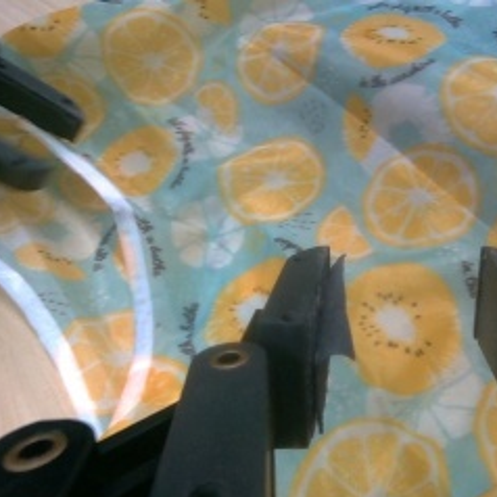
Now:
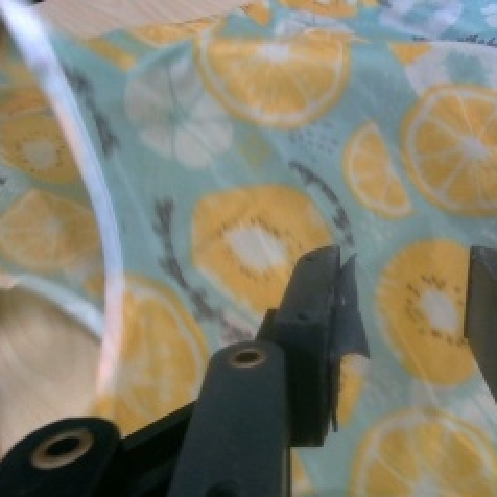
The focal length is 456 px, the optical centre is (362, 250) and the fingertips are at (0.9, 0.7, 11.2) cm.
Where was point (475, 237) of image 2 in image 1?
[430, 257]
